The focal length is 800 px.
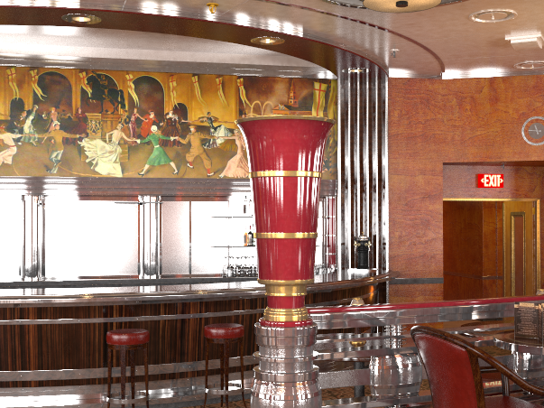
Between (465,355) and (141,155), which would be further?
(141,155)

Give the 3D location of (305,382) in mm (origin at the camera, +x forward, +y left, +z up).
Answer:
(2947, -124, -660)

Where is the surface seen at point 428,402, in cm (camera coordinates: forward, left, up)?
(389, -77, -98)

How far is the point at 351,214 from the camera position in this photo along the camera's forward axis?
34.1 ft

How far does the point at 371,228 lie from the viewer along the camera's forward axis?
1036 cm

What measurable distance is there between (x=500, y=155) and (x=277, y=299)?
7.95 metres

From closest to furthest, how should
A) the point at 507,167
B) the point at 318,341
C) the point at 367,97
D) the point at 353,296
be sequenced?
the point at 318,341, the point at 353,296, the point at 367,97, the point at 507,167

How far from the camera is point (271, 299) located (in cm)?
301

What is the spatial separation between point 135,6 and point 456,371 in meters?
5.26

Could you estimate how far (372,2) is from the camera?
21.3 feet

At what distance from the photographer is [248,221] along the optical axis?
1052 centimetres

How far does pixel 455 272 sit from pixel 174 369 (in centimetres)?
824

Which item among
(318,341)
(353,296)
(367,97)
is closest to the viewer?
(318,341)

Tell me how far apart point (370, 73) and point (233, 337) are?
457 cm

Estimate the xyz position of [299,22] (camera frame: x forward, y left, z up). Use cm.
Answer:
(783, -27, 177)

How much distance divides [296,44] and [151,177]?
2729 millimetres

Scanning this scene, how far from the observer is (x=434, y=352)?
318cm

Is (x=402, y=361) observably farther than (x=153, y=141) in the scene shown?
No

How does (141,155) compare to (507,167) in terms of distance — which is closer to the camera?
(141,155)

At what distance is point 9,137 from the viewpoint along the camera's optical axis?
9804mm

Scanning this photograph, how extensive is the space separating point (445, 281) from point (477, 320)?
5.23 ft

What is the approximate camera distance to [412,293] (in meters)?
10.4

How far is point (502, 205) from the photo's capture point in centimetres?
1213
